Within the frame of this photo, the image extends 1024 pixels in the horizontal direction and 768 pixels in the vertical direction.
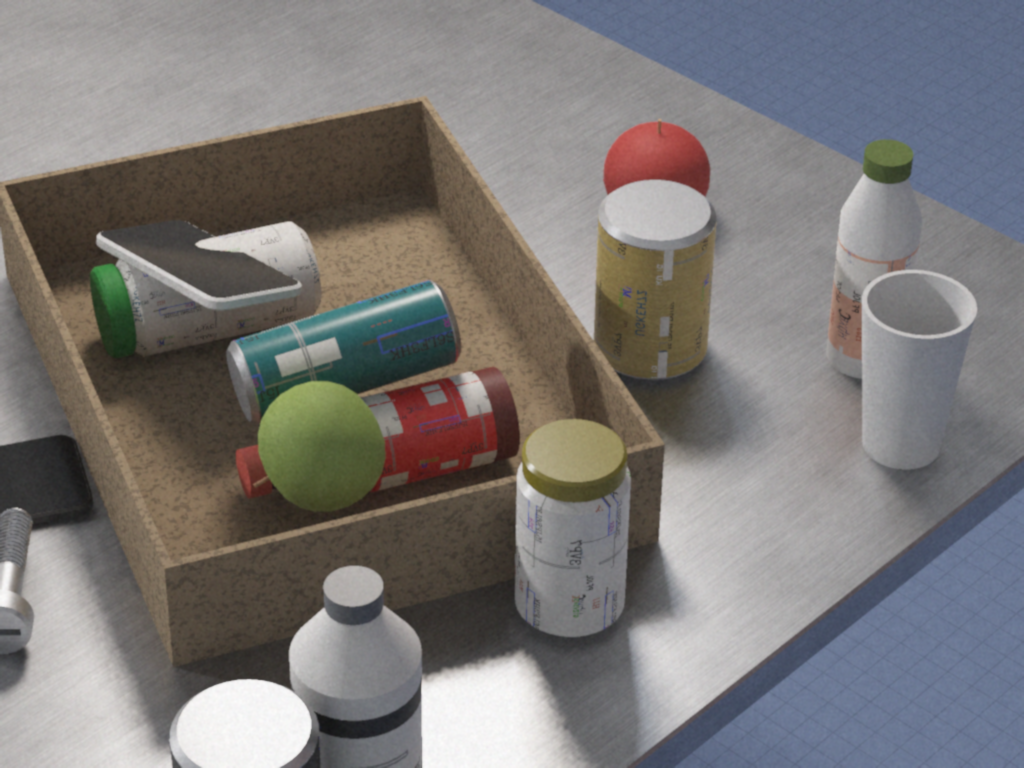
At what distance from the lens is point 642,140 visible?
6.119ft

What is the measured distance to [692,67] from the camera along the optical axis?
134.30 inches

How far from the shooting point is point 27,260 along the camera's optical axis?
173.9 cm

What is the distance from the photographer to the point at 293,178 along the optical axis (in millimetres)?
1882

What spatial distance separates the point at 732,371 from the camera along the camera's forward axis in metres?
1.775

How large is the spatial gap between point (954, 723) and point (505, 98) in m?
0.832

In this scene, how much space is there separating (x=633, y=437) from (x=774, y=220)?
0.331m

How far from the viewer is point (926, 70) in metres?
3.412

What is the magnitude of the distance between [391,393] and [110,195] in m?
0.293

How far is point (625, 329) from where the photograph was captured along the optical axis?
5.717 ft

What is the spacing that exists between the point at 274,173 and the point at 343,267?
8.3cm

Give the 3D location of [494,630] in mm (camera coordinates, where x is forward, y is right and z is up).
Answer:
(1584, -10, -142)

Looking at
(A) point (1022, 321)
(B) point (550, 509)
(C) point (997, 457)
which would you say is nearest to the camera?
(B) point (550, 509)

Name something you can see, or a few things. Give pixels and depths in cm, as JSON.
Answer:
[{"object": "bottle", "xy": [361, 676], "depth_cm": 139.0}, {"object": "phone", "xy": [198, 266], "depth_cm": 172.5}]

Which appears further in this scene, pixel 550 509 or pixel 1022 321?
pixel 1022 321

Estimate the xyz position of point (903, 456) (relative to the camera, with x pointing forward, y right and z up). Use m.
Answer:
(1.693, 0.240, -0.044)

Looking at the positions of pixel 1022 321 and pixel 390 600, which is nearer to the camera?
pixel 390 600

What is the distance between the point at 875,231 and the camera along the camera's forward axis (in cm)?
170.2
